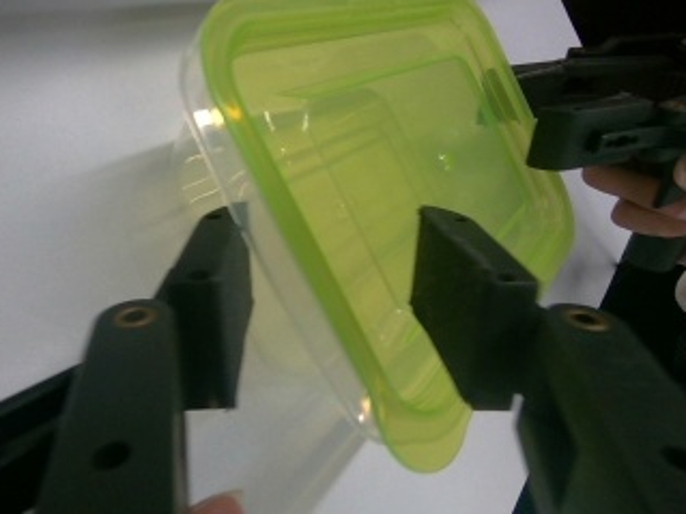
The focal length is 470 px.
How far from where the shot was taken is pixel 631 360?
6.5 cm

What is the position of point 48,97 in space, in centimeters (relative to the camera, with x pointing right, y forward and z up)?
(-7.4, 11.1, 4.0)

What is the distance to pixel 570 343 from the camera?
68 mm

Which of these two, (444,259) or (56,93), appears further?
(56,93)

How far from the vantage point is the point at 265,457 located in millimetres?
129

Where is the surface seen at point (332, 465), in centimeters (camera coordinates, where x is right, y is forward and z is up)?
(-0.4, 14.4, -6.5)

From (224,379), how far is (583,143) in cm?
16.0

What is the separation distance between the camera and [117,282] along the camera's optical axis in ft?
0.37

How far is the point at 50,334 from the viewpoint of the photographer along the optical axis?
0.10 metres

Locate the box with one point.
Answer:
(364,138)

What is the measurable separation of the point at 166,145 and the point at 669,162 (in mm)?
193

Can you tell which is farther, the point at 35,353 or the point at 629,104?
the point at 629,104

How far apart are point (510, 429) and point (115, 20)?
8.90 inches

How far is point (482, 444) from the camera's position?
204 mm

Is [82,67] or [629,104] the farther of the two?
[629,104]

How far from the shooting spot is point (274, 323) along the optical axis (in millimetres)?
143

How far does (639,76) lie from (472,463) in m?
0.18

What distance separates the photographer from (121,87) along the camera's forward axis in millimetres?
126
